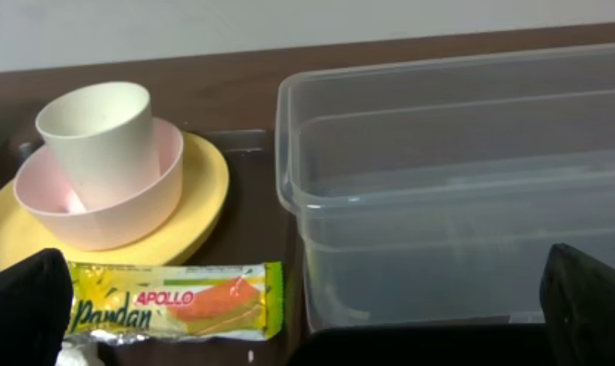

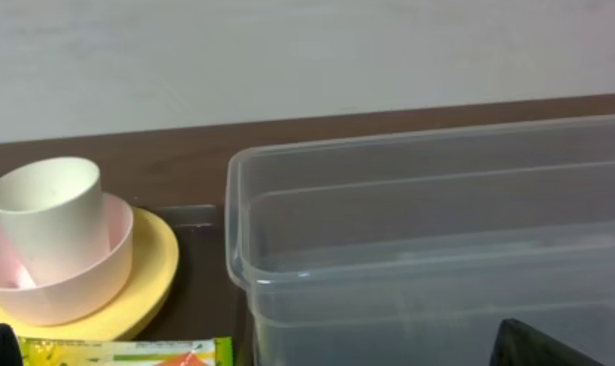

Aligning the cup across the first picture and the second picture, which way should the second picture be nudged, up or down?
Up.
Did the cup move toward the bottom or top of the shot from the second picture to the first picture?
Top.
